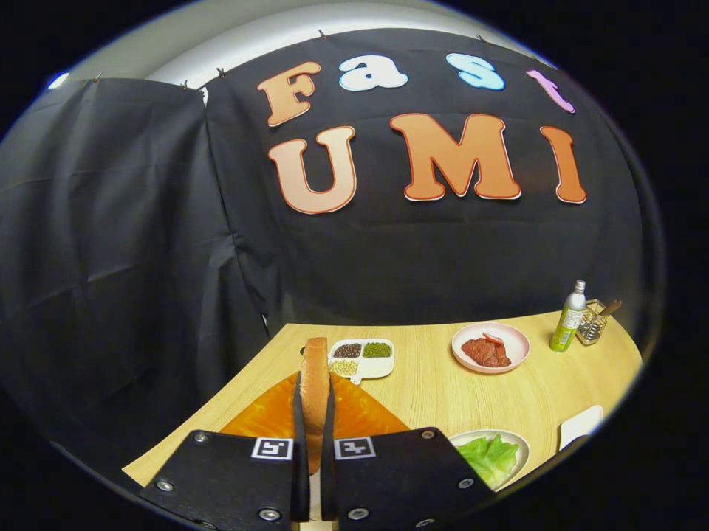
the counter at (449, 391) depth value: 40.4 cm.
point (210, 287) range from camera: 77.8 cm.
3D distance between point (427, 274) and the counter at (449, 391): 44.4 cm.
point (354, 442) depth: 6.4 cm.
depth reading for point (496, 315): 71.9 cm.
